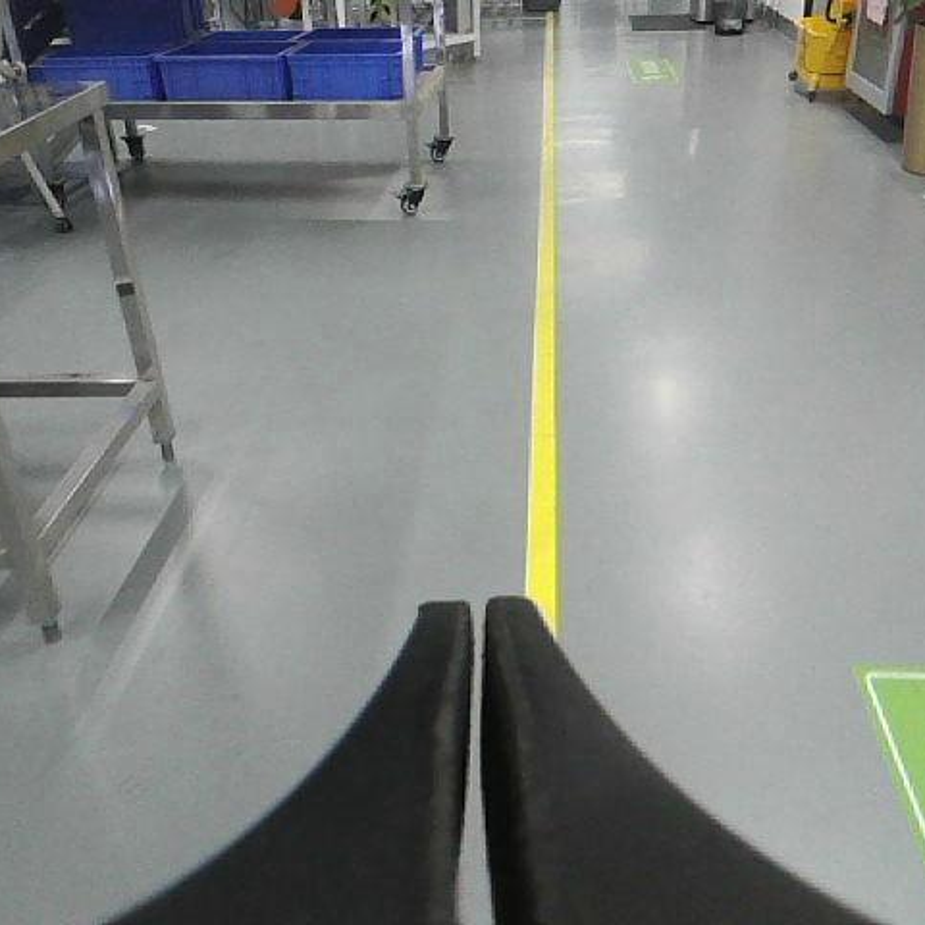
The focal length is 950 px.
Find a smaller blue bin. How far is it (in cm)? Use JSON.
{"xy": [132, 72], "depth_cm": 346.7}
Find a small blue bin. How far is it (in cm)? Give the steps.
Pixel: (237, 68)
Edge pixels: (158, 67), (286, 67)
Span in pixels = 286 − 158 = 128 px
Physical span ≈ 47.2 cm
Distance from the camera = focal length × physical span ÷ span in pixels = 950 × 47.2 ÷ 128 = 350.3 cm
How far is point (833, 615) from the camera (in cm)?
158.1
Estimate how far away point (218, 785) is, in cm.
131.6
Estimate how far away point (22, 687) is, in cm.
149.2
